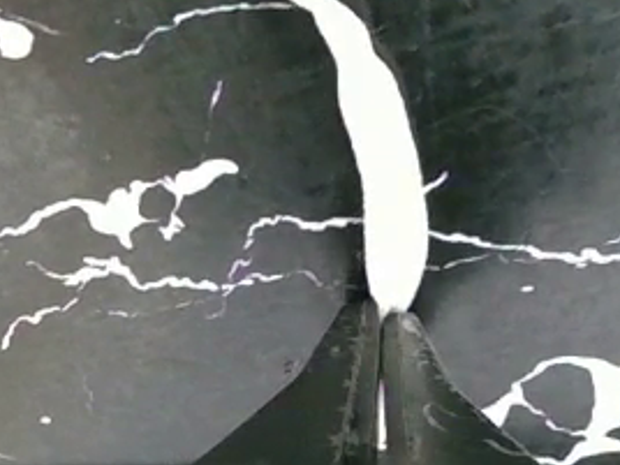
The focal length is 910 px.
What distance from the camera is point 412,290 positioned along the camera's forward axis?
147 mm

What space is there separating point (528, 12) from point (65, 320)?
0.09m

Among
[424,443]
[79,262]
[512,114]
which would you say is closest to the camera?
[424,443]

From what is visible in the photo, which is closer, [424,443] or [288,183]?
[424,443]

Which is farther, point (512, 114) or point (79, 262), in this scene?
point (79, 262)

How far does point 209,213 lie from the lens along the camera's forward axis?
0.14 metres

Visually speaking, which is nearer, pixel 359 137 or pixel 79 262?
pixel 359 137

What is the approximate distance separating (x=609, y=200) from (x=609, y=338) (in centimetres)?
2.7

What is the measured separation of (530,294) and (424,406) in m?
0.05

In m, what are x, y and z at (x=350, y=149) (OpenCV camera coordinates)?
(0.006, -0.012, 0.134)

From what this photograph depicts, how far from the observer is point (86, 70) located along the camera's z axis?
0.436 feet

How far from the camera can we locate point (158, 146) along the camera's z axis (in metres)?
0.14

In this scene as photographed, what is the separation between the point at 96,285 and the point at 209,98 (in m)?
0.04

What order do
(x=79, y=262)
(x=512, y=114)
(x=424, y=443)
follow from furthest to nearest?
1. (x=79, y=262)
2. (x=512, y=114)
3. (x=424, y=443)

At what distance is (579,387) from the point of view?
0.15 metres

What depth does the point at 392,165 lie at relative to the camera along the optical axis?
13.4cm

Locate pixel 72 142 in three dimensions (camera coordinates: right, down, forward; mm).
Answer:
(-35, -14, 140)

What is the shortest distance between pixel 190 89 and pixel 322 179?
2.3cm

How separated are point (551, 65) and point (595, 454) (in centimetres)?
7.8

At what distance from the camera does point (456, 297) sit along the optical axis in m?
0.15

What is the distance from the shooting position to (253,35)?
0.413 ft

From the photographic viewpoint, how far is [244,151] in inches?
5.37

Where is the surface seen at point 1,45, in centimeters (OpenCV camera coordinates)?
(-4.4, -2.7, 13.2)
